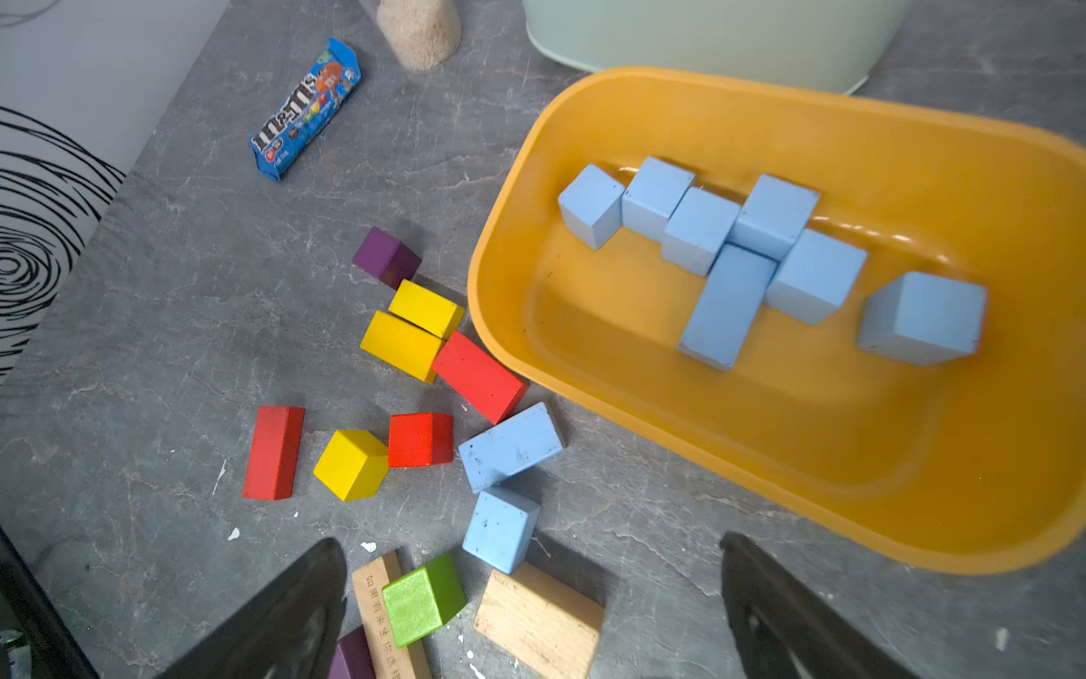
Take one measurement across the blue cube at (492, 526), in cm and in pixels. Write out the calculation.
True size ≈ 3.3 cm
Edge pixels: (471, 520), (530, 539)
Size in pixels = √((530 - 471)² + (539 - 520)²) = 62 px
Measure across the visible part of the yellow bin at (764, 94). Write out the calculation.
True size ≈ 16.5 cm
Edge pixels: (761, 496), (825, 94)
Size in pixels = √((825 - 761)² + (496 - 94)²) = 407 px
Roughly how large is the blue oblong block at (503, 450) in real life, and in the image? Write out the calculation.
True size ≈ 6.0 cm
Edge pixels: (465, 470), (554, 425)
Size in pixels = √((554 - 465)² + (470 - 425)²) = 100 px
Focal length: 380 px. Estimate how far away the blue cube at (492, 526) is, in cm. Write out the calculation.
Distance = focal length · true size / size in pixels = 380 · 3.3 / 62 = 20.2 cm
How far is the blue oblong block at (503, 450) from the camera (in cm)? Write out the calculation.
Distance = focal length · true size / size in pixels = 380 · 6.0 / 100 = 22.8 cm
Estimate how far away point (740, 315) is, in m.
0.202
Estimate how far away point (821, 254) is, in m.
0.187
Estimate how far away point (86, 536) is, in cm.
31.9
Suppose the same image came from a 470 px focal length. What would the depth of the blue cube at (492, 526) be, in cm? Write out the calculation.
Distance = focal length · true size / size in pixels = 470 · 3.3 / 62 = 25.0 cm
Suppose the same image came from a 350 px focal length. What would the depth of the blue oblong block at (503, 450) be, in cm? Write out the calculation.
Distance = focal length · true size / size in pixels = 350 · 6.0 / 100 = 21.0 cm
